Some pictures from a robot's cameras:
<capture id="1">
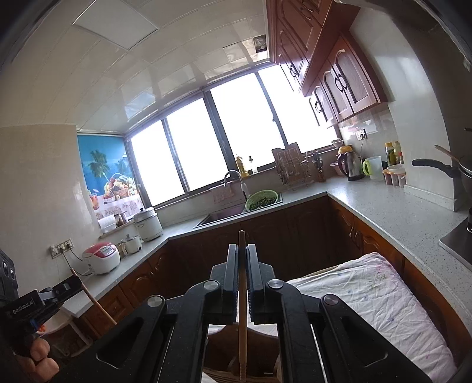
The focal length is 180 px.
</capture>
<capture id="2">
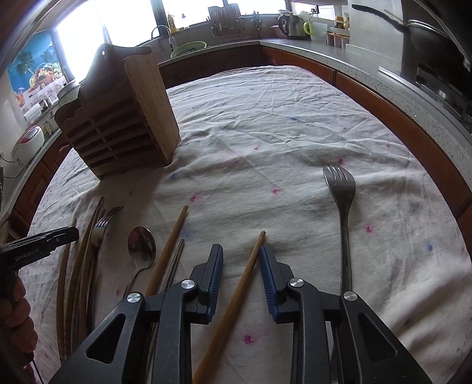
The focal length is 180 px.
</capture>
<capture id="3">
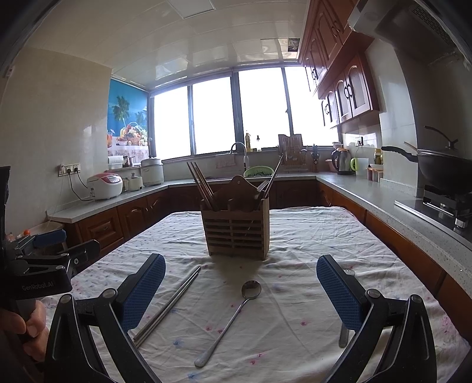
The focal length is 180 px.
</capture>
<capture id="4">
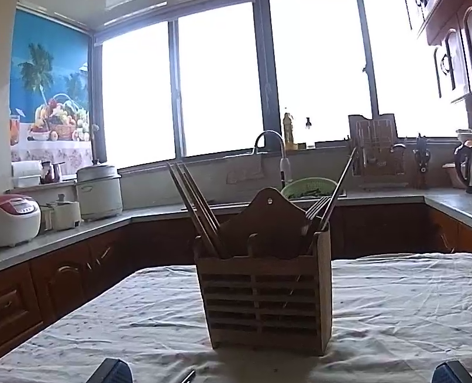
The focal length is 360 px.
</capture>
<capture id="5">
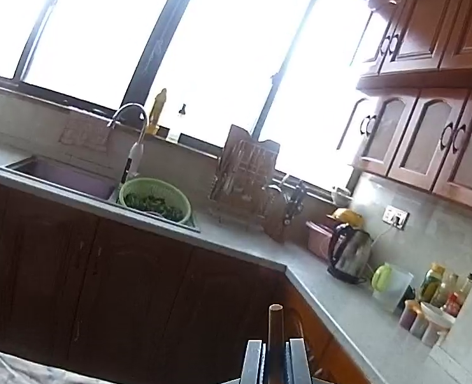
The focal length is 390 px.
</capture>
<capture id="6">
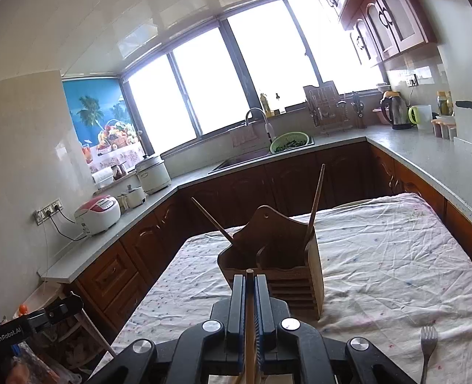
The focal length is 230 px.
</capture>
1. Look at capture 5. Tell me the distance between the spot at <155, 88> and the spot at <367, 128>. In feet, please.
3.5 ft
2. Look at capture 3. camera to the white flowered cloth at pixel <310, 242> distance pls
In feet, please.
1.5 ft
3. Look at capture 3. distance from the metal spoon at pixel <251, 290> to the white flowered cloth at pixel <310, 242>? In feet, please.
0.8 ft
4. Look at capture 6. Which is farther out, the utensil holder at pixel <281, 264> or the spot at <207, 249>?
the spot at <207, 249>
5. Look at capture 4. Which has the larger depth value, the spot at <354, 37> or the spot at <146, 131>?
the spot at <146, 131>
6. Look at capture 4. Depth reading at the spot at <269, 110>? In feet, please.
7.7 ft
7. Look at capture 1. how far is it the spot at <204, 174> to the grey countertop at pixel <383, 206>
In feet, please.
6.4 ft
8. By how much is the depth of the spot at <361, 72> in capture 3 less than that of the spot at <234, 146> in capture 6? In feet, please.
4.5 ft
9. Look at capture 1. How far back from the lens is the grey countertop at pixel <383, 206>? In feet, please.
2.1 ft
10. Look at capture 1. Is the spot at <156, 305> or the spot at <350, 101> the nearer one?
the spot at <156, 305>
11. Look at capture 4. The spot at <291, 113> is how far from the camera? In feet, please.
7.6 ft
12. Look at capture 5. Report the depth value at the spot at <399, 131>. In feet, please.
5.0 ft
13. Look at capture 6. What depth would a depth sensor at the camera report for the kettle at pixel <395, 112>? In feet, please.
3.8 ft
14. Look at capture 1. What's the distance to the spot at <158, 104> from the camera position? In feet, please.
6.3 ft
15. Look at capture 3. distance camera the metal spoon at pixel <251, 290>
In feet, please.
0.9 ft
